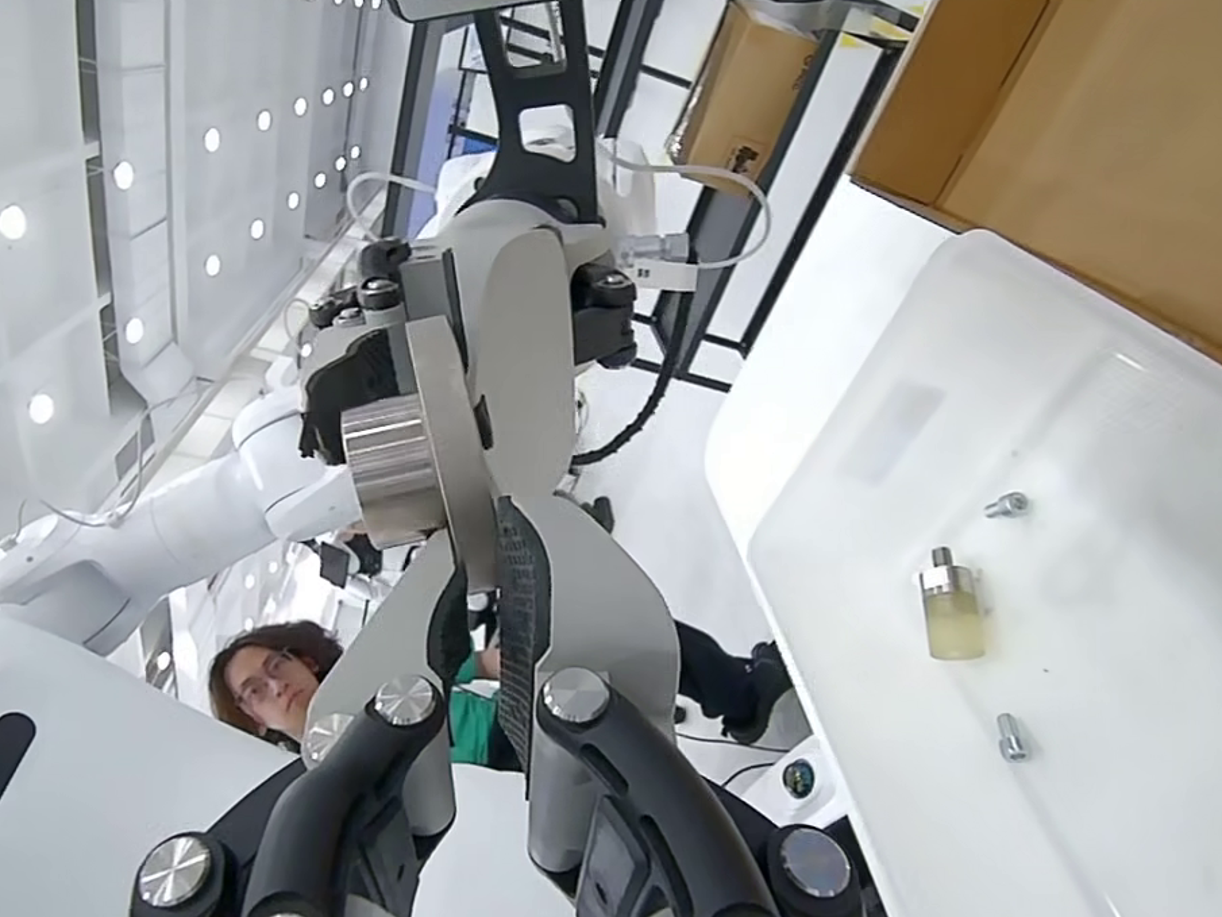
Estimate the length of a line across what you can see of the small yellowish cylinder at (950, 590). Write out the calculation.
Physical size ≈ 6.0 cm
Opposite edges: (943, 548), (962, 659)
Size in pixels = sqrt((962 - 943)^2 + (659 - 548)^2) = 113 px
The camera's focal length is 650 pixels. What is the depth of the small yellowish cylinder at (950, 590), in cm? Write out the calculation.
Depth = focal length * physical size / size in pixels = 650 * 6.0 / 113 = 34.5 cm
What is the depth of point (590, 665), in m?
0.096
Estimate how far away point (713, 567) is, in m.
2.046
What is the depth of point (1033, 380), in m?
0.323
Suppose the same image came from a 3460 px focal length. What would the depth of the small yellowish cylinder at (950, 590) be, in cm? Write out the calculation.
Depth = focal length * physical size / size in pixels = 3460 * 6.0 / 113 = 183.7 cm
